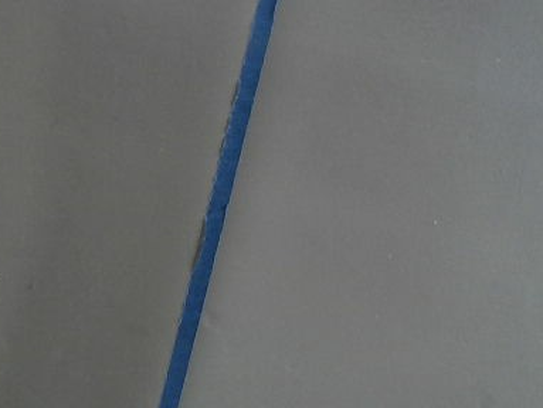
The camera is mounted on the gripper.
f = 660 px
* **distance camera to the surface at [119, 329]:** 34.7 centimetres.
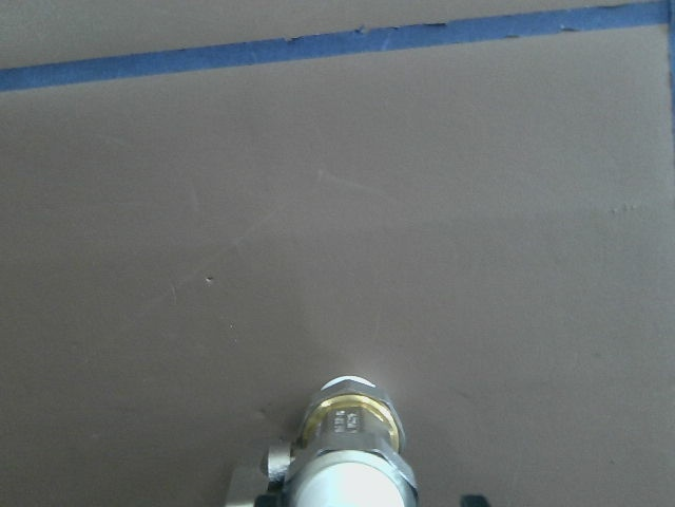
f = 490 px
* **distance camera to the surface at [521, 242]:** 21.8 centimetres.
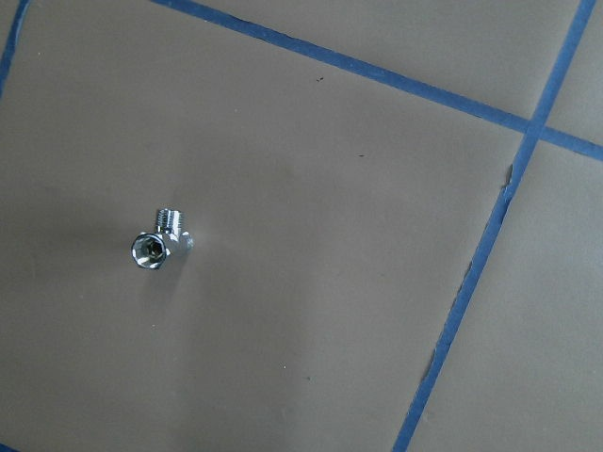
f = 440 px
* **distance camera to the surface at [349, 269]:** 33.4 centimetres.
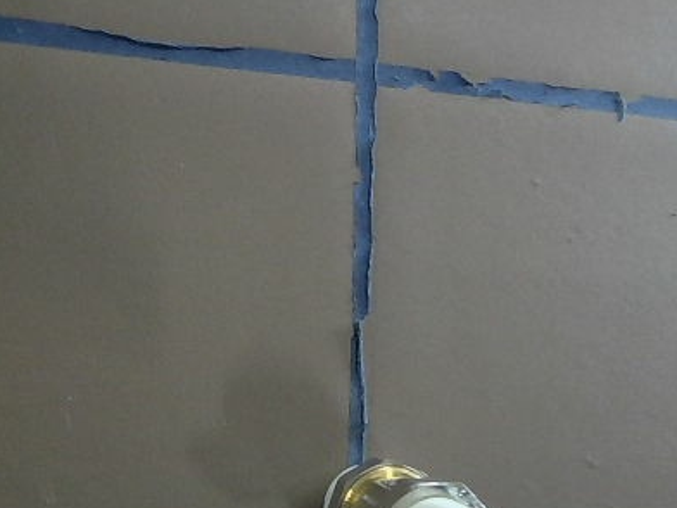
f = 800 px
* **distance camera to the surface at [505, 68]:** 35.8 centimetres.
